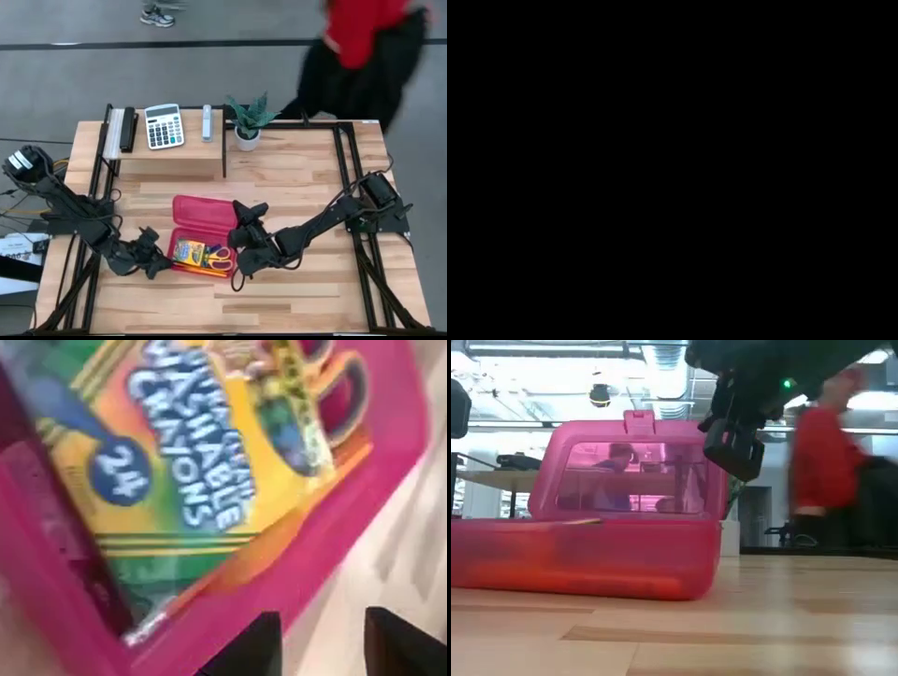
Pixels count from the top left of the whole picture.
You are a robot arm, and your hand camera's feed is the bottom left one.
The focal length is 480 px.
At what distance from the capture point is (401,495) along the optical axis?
29.8 centimetres

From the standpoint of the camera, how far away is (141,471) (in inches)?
5.89

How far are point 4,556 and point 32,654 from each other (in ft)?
0.090

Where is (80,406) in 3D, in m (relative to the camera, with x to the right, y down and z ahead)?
(-0.039, -0.028, 0.141)

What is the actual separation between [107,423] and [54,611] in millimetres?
54

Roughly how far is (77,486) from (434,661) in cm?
10.2

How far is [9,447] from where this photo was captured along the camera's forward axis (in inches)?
5.27

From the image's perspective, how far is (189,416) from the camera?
0.534ft

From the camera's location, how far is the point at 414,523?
30.4cm

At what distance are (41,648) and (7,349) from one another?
79mm

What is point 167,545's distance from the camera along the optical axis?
0.152 m

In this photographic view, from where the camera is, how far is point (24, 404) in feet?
0.434

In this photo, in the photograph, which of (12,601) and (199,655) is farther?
(199,655)

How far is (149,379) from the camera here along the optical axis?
156 mm

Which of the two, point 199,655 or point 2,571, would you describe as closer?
point 2,571

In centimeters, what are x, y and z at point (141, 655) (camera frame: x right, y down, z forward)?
(-2.5, 4.6, 15.1)

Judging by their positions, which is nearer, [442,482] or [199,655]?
[199,655]
